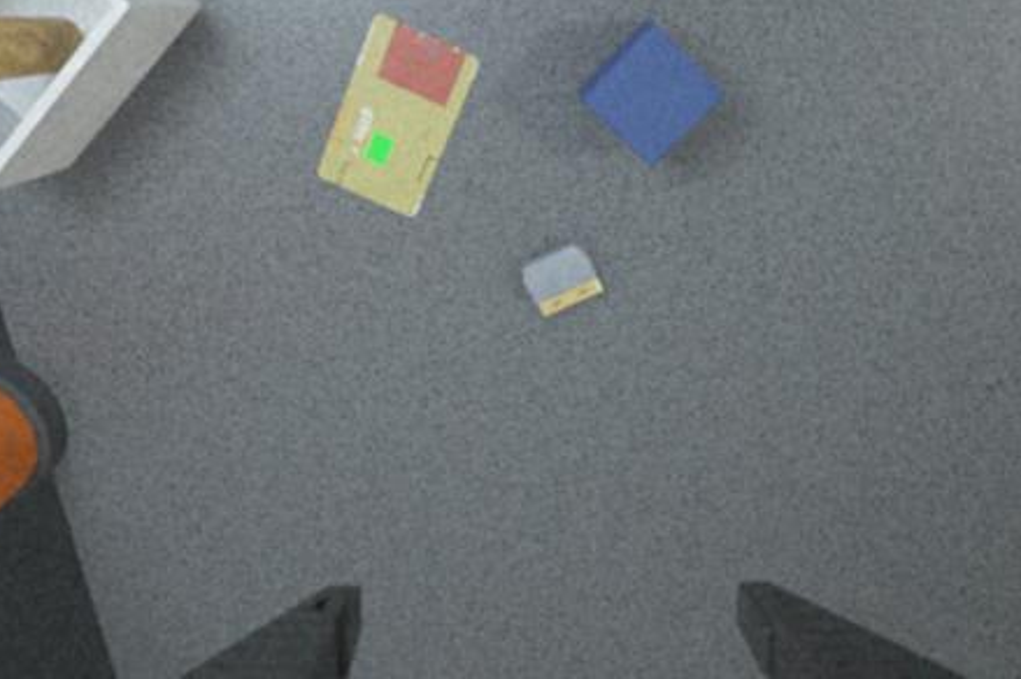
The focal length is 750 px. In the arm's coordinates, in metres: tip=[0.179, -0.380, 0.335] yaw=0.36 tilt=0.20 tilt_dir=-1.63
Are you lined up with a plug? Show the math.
Plug: at (561, 277)
Where the gripper would land: (552, 233)
Gap right in the image ≈ 0.005 m
Gap up in the image ≈ -0.020 m
Image right, in the arm's axes = (cos(yaw), sin(yaw)) = (cos(0.36), sin(0.36)) = (0.936, 0.352)
Image up, in the arm's axes = (-sin(yaw), cos(yaw)) = (-0.352, 0.936)
Move = gap right * image right + gap up * image up = 0.005 * (0.936, 0.352) + (-0.020) * (-0.352, 0.936) = (0.012, -0.017) m
Target = tip + move = (0.179, -0.380) + (0.012, -0.017) = (0.191, -0.397) m
Length of the move = sqrt(0.012^2 + (-0.017)^2) = 0.021 m
Lined up (within 0.02 m)? 0.021 >= 0.02, so no
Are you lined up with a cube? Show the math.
Cube: at (650, 91)
Where the gripper would land: (552, 233)
Gap right in the image ≈ 0.040 m
Gap up in the image ≈ 0.075 m
Image right, in the arm's axes = (cos(yaw), sin(yaw)) = (cos(0.36), sin(0.36)) = (0.936, 0.352)
Image up, in the arm's axes = (-sin(yaw), cos(yaw)) = (-0.352, 0.936)
Move = gap right * image right + gap up * image up = 0.040 * (0.936, 0.352) + 0.075 * (-0.352, 0.936) = (0.011, 0.084) m
Target = tip + move = (0.179, -0.380) + (0.011, 0.084) = (0.190, -0.296) m
Length of the move = sqrt(0.011^2 + 0.084^2) = 0.085 m
Lined up (within 0.02 m)? 0.085 >= 0.02, so no
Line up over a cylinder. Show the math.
Cylinder: at (3, 47)
Where the gripper would land: (552, 233)
Gap right in the image ≈ -0.230 m
Gap up in the image ≈ 0.097 m
Image right, in the arm's axes = (cos(yaw), sin(yaw)) = (cos(0.36), sin(0.36)) = (0.936, 0.352)
Image up, in the arm's axes = (-sin(yaw), cos(yaw)) = (-0.352, 0.936)
Move = gap right * image right + gap up * image up = -0.230 * (0.936, 0.352) + 0.097 * (-0.352, 0.936) = (-0.249, 0.010) m
Target = tip + move = (0.179, -0.380) + (-0.249, 0.010) = (-0.070, -0.370) m
Length of the move = sqrt((-0.249)^2 + 0.010^2) = 0.249 m
Lined up already (within 0.02 m)? 0.249 >= 0.02, so no
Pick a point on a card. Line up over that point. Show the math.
Card: at (396, 115)
Where the gripper would land: (552, 233)
Gap right in the image ≈ -0.076 m
Gap up in the image ≈ 0.061 m
Image right, in the arm's axes = (cos(yaw), sin(yaw)) = (cos(0.36), sin(0.36)) = (0.936, 0.352)
Image up, in the arm's axes = (-sin(yaw), cos(yaw)) = (-0.352, 0.936)
Move = gap right * image right + gap up * image up = -0.076 * (0.936, 0.352) + 0.061 * (-0.352, 0.936) = (-0.093, 0.030) m
Target = tip + move = (0.179, -0.380) + (-0.093, 0.030) = (0.086, -0.350) m
Length of the move = sqrt((-0.093)^2 + 0.030^2) = 0.098 m
Lined up already (within 0.02 m)? 0.098 >= 0.02, so no
